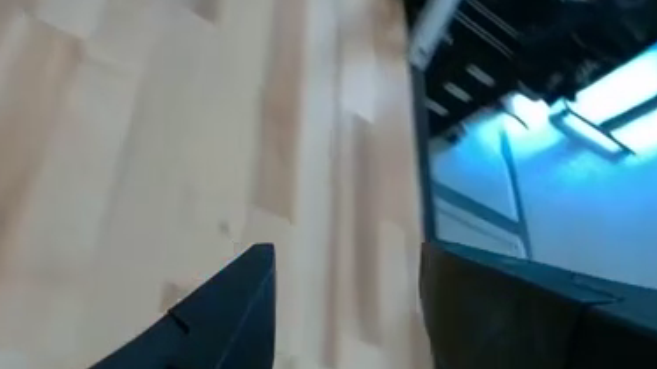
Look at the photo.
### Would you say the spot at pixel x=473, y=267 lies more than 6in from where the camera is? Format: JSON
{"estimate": false}

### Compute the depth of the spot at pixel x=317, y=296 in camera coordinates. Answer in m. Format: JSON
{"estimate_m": 0.410}

